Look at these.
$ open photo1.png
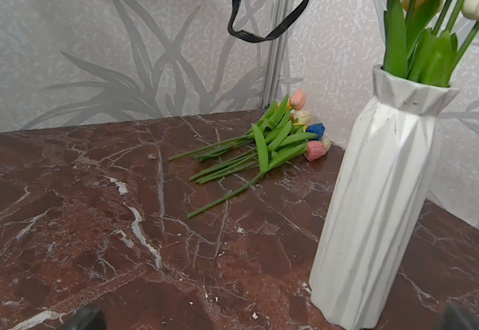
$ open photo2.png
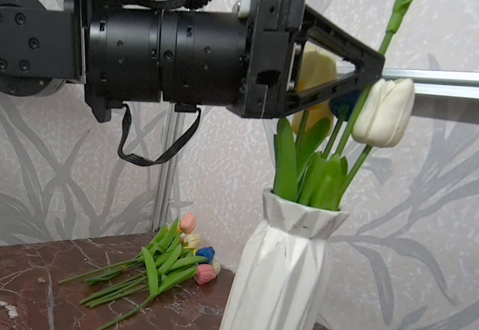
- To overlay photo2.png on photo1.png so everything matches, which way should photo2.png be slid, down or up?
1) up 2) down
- 1) up
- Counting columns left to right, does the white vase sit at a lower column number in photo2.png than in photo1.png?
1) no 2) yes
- 2) yes
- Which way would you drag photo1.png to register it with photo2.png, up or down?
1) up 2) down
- 2) down
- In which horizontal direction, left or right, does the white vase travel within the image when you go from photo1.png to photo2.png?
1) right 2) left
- 2) left
